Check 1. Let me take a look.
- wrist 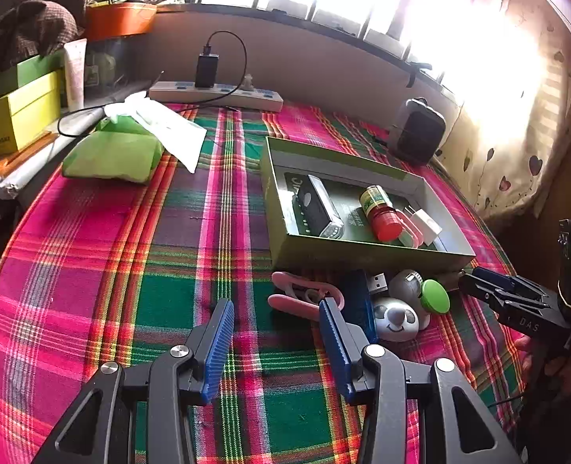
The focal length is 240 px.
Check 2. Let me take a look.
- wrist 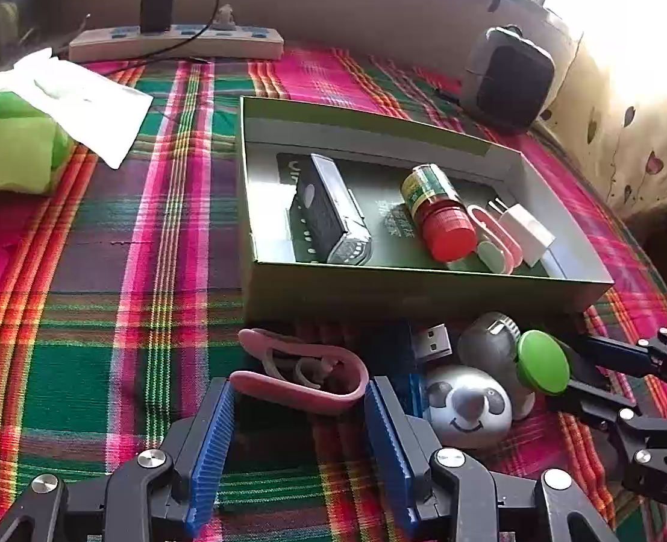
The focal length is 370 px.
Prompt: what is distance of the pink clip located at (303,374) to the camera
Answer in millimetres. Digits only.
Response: 135

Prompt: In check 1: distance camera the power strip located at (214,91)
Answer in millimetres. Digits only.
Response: 379

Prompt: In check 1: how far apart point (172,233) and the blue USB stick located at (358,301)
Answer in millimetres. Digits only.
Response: 146

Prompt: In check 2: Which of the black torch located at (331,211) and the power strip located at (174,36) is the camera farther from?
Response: power strip

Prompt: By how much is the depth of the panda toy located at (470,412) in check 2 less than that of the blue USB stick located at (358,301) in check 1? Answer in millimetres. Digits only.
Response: 27

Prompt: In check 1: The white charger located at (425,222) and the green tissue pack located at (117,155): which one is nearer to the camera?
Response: green tissue pack

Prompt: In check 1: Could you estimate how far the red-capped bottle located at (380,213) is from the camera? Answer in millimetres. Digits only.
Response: 228

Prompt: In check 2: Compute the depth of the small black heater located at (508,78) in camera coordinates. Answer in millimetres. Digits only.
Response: 394

